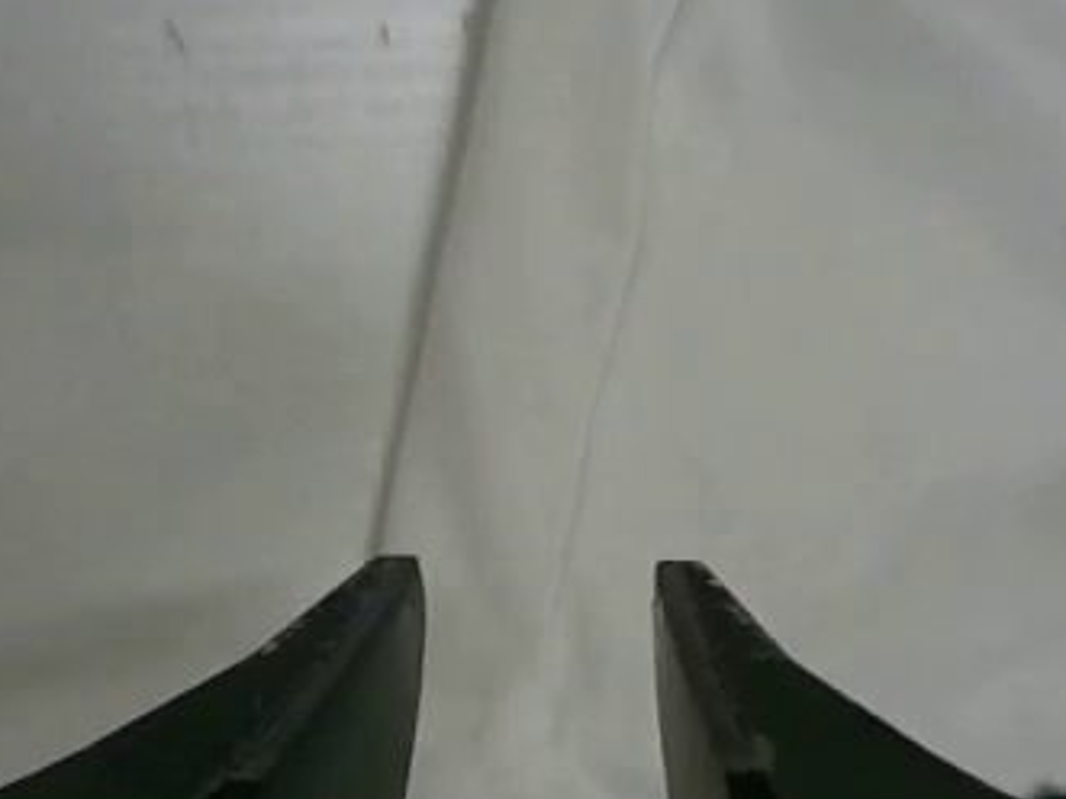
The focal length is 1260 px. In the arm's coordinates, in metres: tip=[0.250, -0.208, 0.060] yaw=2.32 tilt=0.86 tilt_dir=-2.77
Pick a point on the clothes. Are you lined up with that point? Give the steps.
Clothes: at (1016, 304)
Where the gripper would land, going straight down: (411, 524)
Error right in the picture ≈ 0.118 m
Error up in the picture ≈ 0.034 m
Picture right, in the arm's axes = (cos(yaw), sin(yaw)) = (cos(2.32), sin(2.32)) = (-0.681, 0.732)
Picture up, in the arm's axes = (-sin(yaw), cos(yaw)) = (-0.732, -0.681)
Move = error right × picture right + error up × picture up = 0.118 × (-0.681, 0.732) + 0.034 × (-0.732, -0.681) = (-0.105, 0.063) m
New position = tip + move = (0.250, -0.208) + (-0.105, 0.063) = (0.145, -0.145) m
Length of the move = √((-0.105)² + 0.063²) = 0.122 m
Lined up (within 0.02 m)? 0.122 ≥ 0.02, so no
